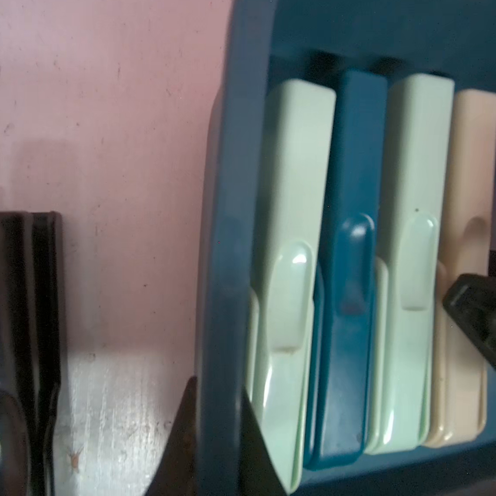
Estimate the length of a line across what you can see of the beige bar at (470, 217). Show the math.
Real size ≈ 13.9 cm
Edge pixels: (454, 443), (480, 90)
Apparent size = √((480 - 454)² + (443 - 90)²) = 354 px
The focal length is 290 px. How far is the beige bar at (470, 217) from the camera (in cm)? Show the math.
Depth = focal length · real size / apparent size = 290 · 13.9 / 354 = 11.4 cm
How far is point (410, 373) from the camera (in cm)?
11.9
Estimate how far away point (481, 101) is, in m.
0.12
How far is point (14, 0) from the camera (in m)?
0.11
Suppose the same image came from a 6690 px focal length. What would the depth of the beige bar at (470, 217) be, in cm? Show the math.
Depth = focal length · real size / apparent size = 6690 · 13.9 / 354 = 262.7 cm
